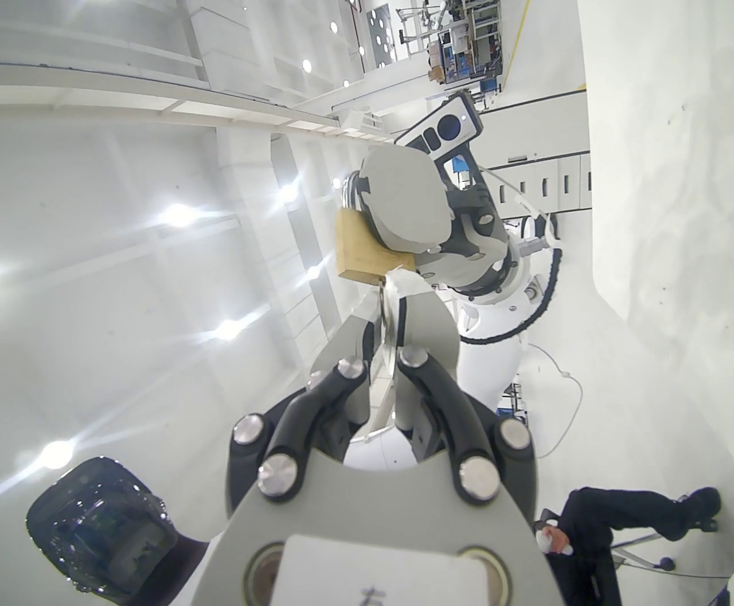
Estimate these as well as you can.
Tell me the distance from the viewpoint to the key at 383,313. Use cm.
11.7 centimetres

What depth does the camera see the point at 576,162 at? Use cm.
140.3 centimetres

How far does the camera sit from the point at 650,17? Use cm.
20.9 centimetres

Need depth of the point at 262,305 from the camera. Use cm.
401.6 centimetres

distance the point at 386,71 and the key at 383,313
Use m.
5.555 metres

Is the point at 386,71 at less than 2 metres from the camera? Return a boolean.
false

